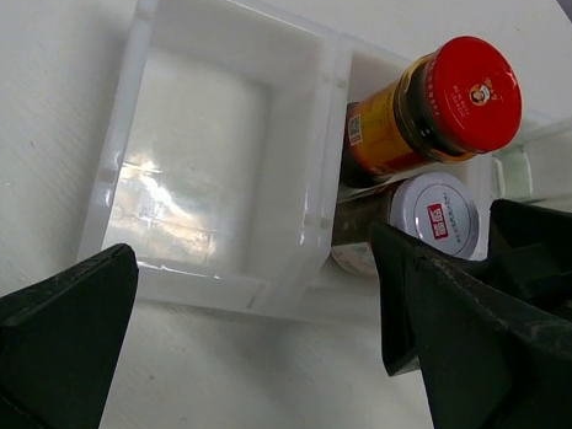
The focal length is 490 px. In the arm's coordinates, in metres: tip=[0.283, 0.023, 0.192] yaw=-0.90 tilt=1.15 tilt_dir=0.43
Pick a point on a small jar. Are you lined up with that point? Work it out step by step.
Small jar: pixel (452, 108)
Spot straight below the gripper: (164, 277)
Gap right in the image ≈ 0.121 m
Gap up in the image ≈ 0.085 m
Image right, in the arm's axes = (cos(yaw), sin(yaw)) = (cos(-0.90), sin(-0.90)) = (0.622, -0.783)
Image up, in the arm's axes = (-sin(yaw), cos(yaw)) = (0.783, 0.622)
Move = gap right × image right + gap up × image up = 0.121 × (0.622, -0.783) + 0.085 × (0.783, 0.622) = (0.142, -0.042) m
Goal = tip + move = (0.283, 0.023) + (0.142, -0.042) = (0.425, -0.019) m
Length of the move = √(0.142² + (-0.042)²) = 0.148 m
Lined up (within 0.02 m)? 0.148 ≥ 0.02, so no
